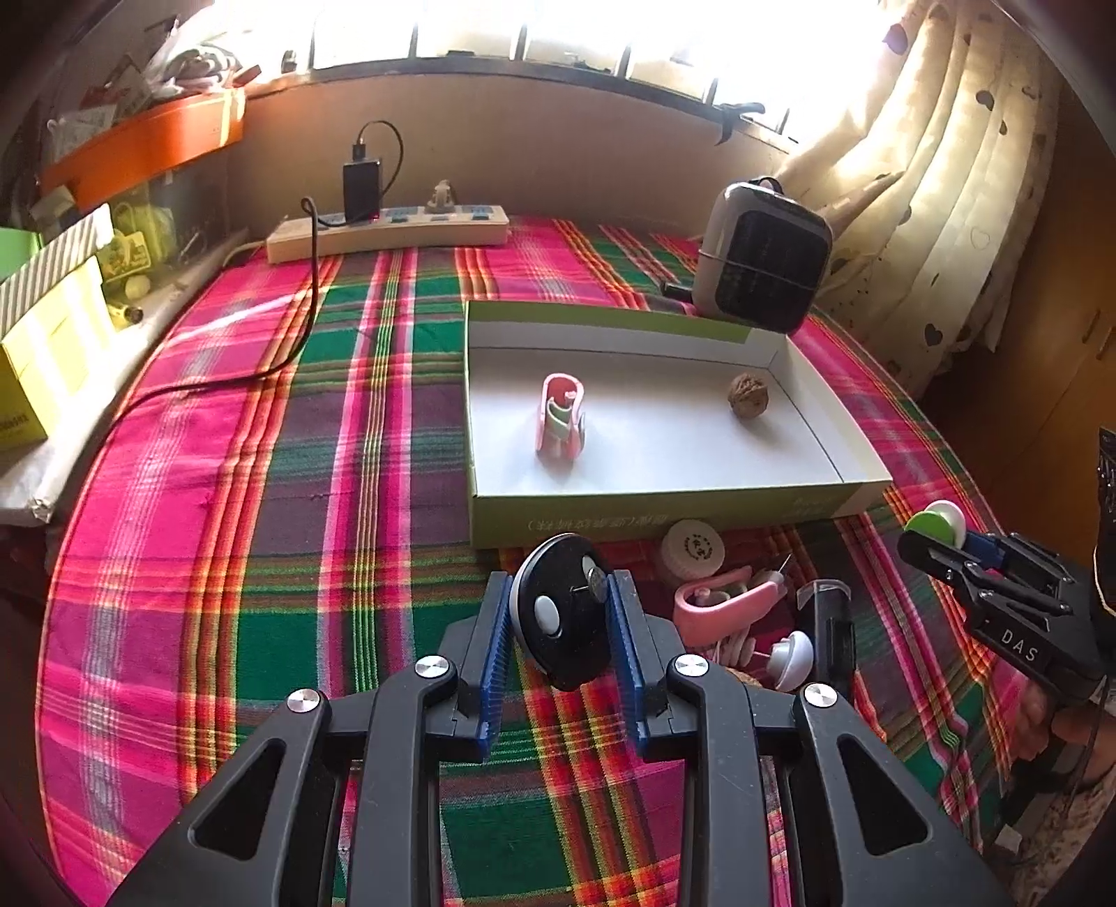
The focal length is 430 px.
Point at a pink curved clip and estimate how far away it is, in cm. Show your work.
Position in the image: (559, 426)
Edges: (538, 416), (582, 416)
Size in the image = 582 - 538 = 44 px
Real size ~ 2.2 cm
Distance = focal length * real size / size in the image = 430 * 2.2 / 44 = 21.5 cm
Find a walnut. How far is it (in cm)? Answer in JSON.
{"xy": [745, 391], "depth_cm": 24.9}
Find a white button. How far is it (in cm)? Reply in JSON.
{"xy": [548, 618], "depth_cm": 10.1}
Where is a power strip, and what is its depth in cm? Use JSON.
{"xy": [471, 225], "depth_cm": 36.8}
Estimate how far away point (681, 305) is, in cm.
35.8
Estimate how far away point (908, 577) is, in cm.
20.2
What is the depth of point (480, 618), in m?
0.092
